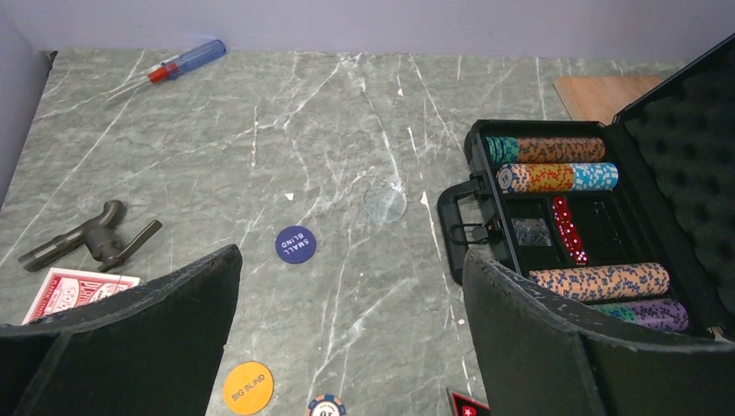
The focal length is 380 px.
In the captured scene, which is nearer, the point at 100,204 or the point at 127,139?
the point at 100,204

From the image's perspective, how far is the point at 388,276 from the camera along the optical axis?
0.45 m

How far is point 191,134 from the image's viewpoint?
1.654ft

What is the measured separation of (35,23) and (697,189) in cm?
90.3

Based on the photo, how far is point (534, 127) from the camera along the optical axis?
0.53 metres

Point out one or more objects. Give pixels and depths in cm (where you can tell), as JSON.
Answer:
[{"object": "red deck", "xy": [74, 293], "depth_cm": 37.8}, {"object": "loose chip", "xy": [326, 406]}]

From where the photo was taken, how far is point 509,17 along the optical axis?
0.60 m

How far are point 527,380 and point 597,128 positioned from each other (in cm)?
57.1

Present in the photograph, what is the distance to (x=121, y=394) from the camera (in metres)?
0.08

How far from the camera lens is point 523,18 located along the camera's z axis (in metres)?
0.61

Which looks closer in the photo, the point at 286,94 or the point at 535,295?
the point at 535,295

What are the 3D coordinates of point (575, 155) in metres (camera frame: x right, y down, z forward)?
(0.295, -0.078, 0.526)

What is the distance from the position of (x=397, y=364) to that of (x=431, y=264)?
125mm

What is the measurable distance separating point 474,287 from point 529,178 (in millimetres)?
406

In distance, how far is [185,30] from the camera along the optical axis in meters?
0.55

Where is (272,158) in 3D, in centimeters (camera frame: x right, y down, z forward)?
(-12.6, -7.0, 50.3)

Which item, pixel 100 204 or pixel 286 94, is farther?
pixel 286 94

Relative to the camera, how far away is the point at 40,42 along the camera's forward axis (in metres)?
0.54
